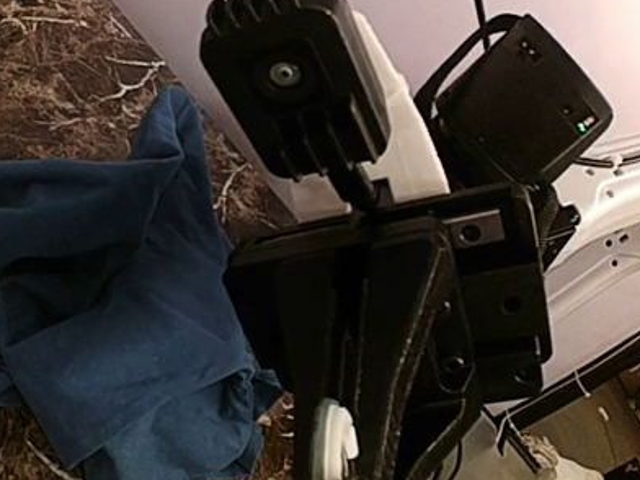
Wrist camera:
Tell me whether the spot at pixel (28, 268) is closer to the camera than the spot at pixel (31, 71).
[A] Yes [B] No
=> [A] Yes
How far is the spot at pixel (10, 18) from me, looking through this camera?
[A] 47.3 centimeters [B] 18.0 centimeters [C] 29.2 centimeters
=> [A] 47.3 centimeters
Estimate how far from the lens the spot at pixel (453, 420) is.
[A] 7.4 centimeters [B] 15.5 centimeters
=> [B] 15.5 centimeters
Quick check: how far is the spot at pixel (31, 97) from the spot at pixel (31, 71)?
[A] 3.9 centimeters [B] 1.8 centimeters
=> [A] 3.9 centimeters
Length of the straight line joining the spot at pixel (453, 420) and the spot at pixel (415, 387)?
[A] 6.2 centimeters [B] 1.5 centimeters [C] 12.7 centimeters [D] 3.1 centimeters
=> [B] 1.5 centimeters
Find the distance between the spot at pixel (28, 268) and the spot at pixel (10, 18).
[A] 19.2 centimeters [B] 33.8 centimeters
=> [B] 33.8 centimeters
